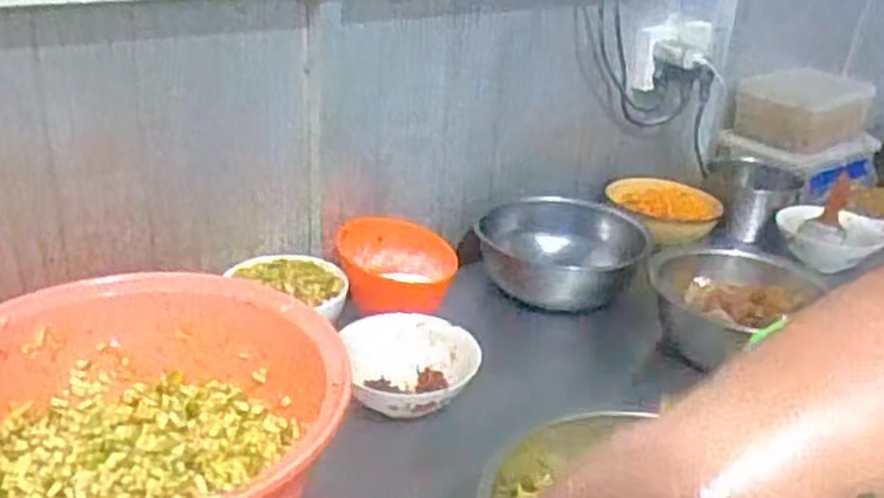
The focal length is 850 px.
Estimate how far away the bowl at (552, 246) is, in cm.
108.9
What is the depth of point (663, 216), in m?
1.236
